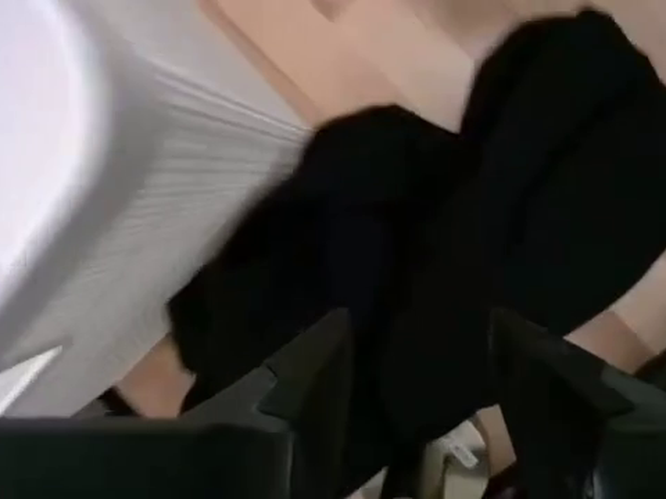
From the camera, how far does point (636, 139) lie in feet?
0.69

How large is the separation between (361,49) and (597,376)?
269 mm

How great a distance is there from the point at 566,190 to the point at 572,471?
18.7cm

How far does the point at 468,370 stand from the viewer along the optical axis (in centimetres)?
25.2

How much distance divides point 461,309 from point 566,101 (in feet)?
0.41

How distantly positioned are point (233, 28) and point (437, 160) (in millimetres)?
166

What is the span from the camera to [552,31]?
8.87 inches

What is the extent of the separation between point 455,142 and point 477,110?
22mm

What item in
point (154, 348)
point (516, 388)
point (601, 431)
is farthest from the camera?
point (154, 348)

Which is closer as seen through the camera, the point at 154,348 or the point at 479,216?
the point at 479,216

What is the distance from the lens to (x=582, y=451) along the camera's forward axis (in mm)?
62

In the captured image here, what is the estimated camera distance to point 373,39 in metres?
0.28

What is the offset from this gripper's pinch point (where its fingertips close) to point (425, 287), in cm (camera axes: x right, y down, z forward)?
(3.4, 0.3, 15.0)

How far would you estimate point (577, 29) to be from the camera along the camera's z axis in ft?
0.72

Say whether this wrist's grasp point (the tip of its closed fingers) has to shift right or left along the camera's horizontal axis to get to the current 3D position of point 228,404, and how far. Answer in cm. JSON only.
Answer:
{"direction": "left", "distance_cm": 3.5}

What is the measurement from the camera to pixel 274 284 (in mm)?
290

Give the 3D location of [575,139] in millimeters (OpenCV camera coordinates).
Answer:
(126, -58, 220)

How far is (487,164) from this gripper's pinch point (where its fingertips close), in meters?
0.16

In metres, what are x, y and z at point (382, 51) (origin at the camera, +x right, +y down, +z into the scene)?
(0.032, -0.127, 0.285)

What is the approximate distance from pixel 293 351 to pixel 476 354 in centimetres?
19.6

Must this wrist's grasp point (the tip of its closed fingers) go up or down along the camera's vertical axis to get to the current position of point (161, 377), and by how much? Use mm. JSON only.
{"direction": "down", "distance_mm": 86}

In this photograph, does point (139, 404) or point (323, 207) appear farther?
point (139, 404)

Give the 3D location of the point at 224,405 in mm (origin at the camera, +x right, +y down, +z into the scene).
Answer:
(-15, 21, 62)

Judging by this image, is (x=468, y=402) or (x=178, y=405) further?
(x=178, y=405)

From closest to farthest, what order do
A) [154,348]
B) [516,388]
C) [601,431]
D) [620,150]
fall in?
[601,431] < [516,388] < [620,150] < [154,348]

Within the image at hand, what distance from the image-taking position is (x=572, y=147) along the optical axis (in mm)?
221

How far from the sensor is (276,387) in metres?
0.07
